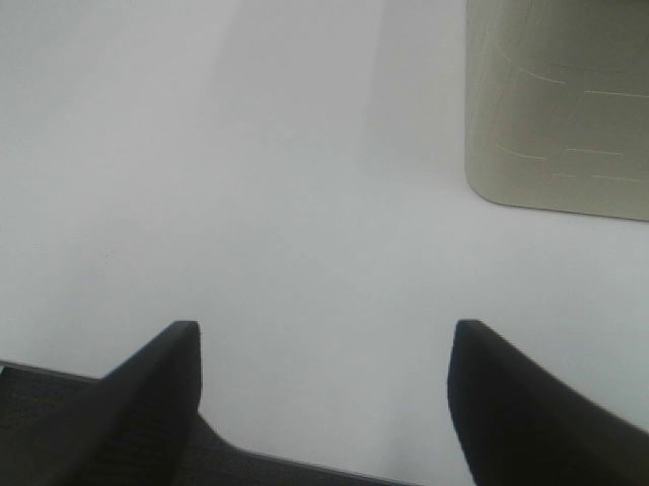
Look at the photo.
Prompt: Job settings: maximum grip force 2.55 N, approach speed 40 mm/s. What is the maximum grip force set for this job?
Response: 2.55 N

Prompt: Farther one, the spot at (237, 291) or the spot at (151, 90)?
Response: The spot at (151, 90)

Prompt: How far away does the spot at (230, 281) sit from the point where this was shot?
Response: 0.362 m

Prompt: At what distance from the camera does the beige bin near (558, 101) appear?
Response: 0.300 m

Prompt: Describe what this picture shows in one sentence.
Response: A wrist or gripper camera looks down at a mostly bare white surface, with two dark gripper fingers at the bottom and part of a beige, rounded-corner object at the upper right.

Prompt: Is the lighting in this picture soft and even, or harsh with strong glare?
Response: Soft and even

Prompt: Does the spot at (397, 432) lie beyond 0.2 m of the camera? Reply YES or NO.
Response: YES

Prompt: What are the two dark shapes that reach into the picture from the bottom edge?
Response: Gripper fingers

